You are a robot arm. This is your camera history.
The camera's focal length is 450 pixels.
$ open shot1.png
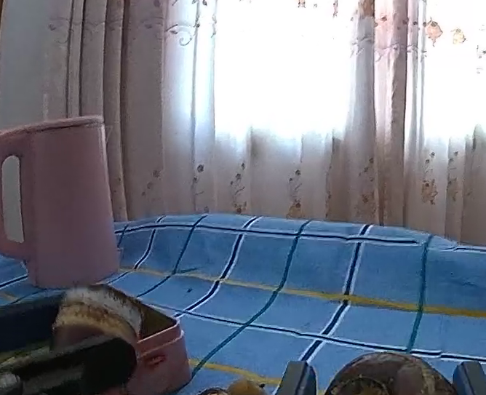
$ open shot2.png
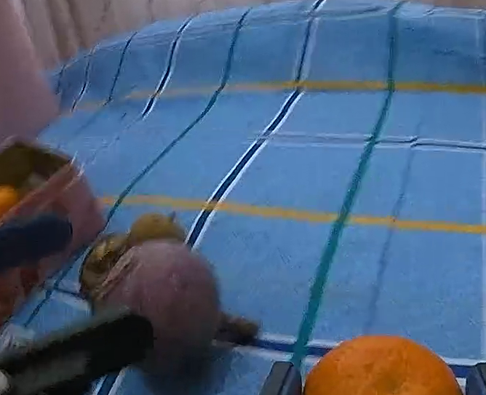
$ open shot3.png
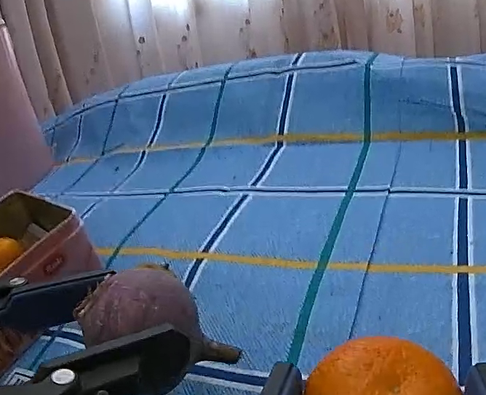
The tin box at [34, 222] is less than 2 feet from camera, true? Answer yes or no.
Yes
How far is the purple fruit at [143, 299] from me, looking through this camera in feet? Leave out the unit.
0.5
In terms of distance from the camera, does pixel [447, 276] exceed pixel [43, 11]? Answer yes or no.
No
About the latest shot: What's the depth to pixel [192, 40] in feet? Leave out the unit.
4.1
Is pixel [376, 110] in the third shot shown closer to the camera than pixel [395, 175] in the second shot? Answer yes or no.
No
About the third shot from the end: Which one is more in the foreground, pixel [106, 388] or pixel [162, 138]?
pixel [106, 388]
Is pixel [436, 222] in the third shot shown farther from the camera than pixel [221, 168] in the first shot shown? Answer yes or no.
No
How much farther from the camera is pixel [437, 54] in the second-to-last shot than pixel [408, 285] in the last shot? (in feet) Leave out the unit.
0.4
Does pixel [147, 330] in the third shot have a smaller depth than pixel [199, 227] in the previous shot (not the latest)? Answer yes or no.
Yes
